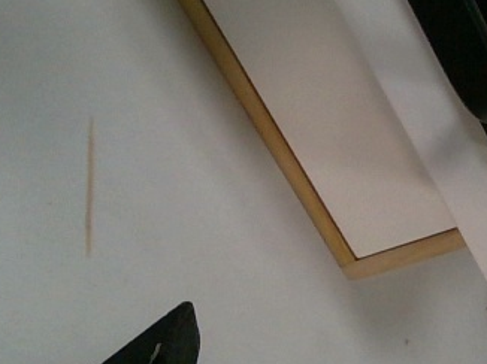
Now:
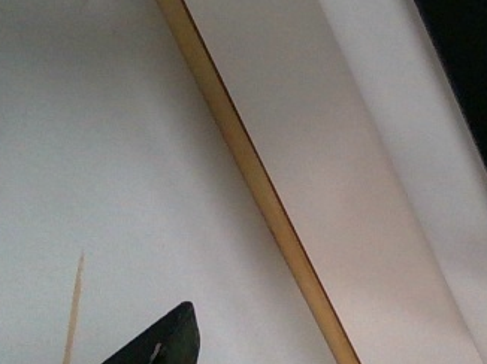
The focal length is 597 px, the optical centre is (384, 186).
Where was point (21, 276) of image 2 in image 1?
[46, 130]
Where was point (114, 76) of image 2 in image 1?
out of view
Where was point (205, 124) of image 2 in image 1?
[183, 22]
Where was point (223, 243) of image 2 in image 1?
[208, 120]
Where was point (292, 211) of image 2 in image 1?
[265, 92]
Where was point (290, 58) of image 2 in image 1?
out of view
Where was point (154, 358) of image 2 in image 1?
on the gripper
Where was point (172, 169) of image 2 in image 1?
[158, 56]
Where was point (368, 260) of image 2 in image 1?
[333, 127]
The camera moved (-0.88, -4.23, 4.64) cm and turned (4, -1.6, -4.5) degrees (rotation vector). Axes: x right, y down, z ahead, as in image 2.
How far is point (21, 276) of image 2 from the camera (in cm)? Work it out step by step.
Match in image 1: (46, 130)
Lens distortion: small
Without the rotation = (46, 130) rotated by (-4, 1.6, 4.5) degrees = (73, 147)
Parallax in y = 147 − 276 = -129 px
Pixels from centre = 147 − 186 = -39 px
Depth = (focal length × move down − pixels from centre × move ahead) ÷ parallax = (597 × (-4.23) − (-39) × 4.64) ÷ (-129) = (-2525.31 − (-180.96)) ÷ (-129) = -2344.35 ÷ (-129) = 18.2 cm
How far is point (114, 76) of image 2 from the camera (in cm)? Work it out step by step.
Match in image 1: out of view, so can't triangulate
Estimated depth ≈ 22.7 cm
